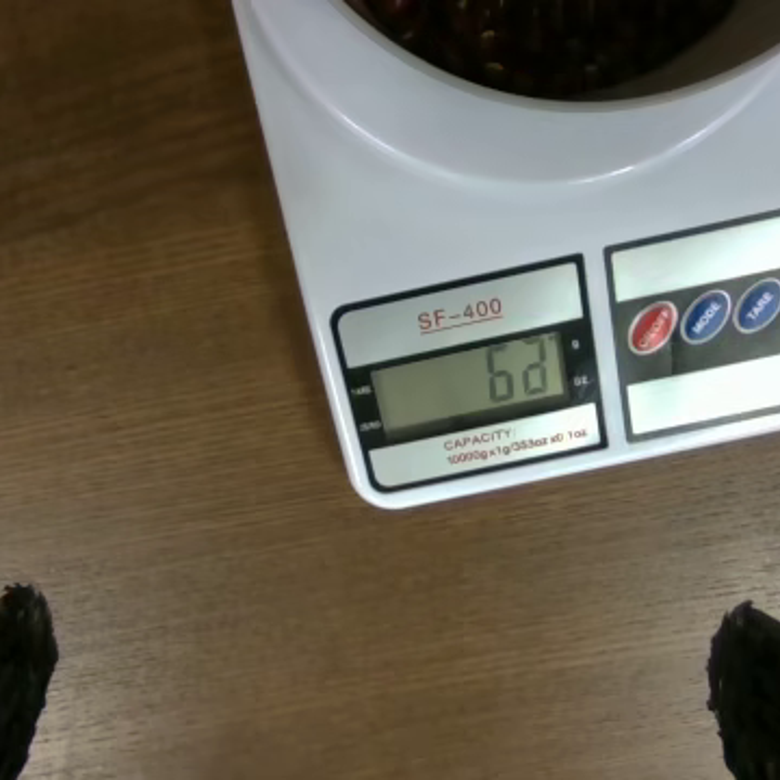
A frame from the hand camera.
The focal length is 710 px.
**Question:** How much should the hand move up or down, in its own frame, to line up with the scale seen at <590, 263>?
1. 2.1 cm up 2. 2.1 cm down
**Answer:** 1

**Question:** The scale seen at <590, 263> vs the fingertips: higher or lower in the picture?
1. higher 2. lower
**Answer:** 1

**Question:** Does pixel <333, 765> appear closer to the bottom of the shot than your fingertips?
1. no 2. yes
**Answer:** 2

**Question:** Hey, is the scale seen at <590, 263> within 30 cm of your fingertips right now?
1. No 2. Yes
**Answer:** 2

